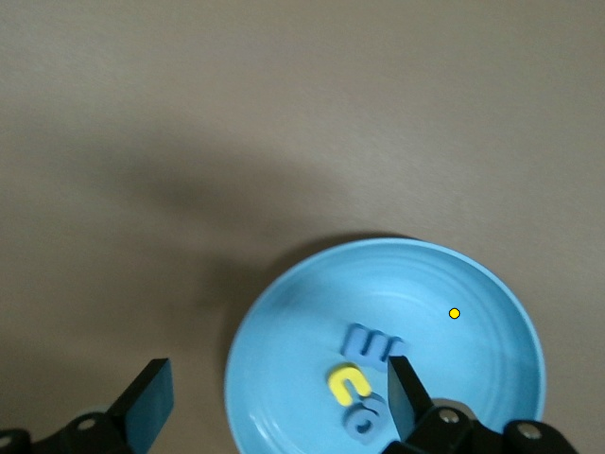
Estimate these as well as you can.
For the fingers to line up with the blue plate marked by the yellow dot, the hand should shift 4 inches right.
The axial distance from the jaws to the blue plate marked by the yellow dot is 3 inches.
